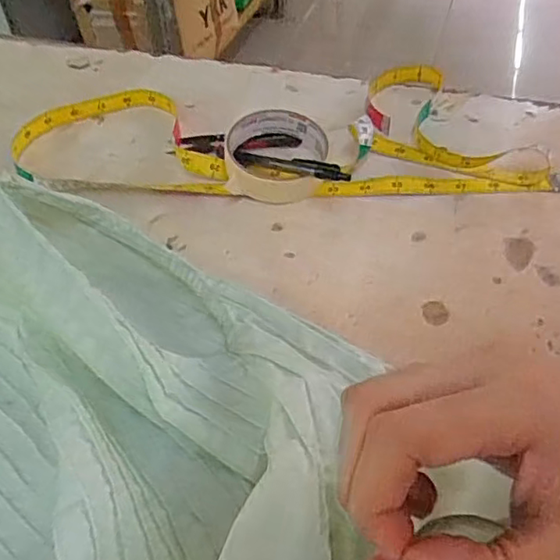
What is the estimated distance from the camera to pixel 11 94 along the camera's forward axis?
1.988ft

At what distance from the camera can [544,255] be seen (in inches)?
16.19

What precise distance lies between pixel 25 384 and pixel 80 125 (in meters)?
0.287

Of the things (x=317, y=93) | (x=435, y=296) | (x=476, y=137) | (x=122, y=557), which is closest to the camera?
(x=122, y=557)

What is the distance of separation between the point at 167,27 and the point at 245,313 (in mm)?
1403

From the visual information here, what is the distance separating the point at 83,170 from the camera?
0.505 meters

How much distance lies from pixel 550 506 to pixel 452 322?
0.681 ft

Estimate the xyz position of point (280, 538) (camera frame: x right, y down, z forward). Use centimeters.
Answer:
(0.0, 9.9, 24.1)

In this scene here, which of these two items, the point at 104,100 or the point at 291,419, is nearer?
the point at 291,419

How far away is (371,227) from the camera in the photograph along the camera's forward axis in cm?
44.1

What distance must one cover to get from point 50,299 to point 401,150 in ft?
1.001

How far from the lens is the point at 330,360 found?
13.37 inches

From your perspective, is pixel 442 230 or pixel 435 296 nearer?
pixel 435 296

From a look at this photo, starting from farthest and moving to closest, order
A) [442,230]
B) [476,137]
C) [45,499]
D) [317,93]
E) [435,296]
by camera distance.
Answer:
[317,93]
[476,137]
[442,230]
[435,296]
[45,499]

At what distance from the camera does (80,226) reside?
0.421m

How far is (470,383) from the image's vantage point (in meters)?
0.185

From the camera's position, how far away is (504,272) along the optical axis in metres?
0.405

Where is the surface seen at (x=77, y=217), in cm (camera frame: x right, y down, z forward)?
(-14.1, -4.4, 41.3)

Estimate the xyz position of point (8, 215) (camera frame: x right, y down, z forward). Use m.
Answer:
(-0.153, -0.037, 0.336)

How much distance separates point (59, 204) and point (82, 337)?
0.377 feet

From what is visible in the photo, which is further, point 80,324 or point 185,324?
point 185,324

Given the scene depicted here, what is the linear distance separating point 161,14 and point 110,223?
4.188ft

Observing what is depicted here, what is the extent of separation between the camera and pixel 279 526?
24.3 centimetres
